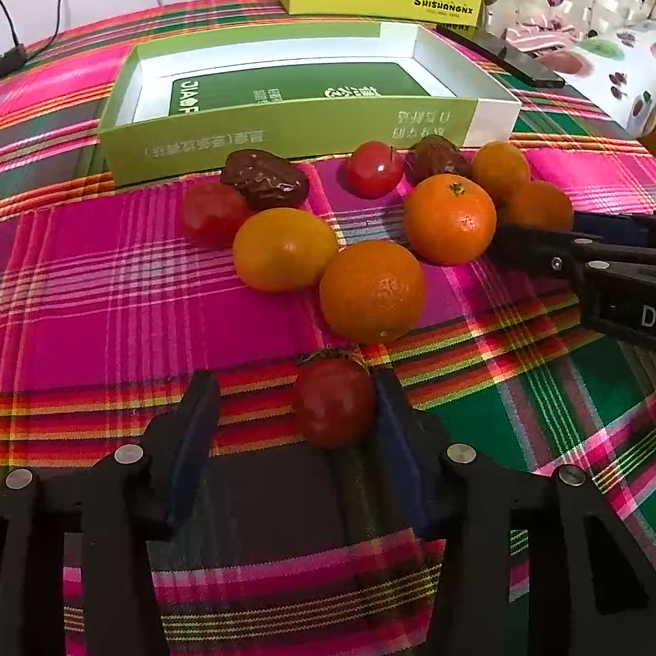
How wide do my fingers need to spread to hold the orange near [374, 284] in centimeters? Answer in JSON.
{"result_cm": 3}
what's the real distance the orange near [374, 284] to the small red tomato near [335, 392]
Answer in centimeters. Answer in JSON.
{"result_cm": 4}
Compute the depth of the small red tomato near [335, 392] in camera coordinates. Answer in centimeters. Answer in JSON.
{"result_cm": 10}
